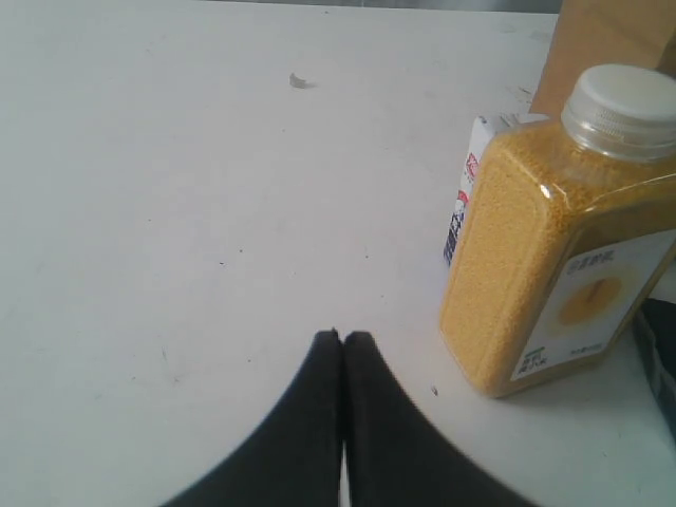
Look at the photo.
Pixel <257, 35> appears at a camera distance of fifty-eight centimetres.
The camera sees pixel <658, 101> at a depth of eighteen centimetres.
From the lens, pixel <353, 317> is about thirty centimetres away.
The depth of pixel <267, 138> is forty-three centimetres.
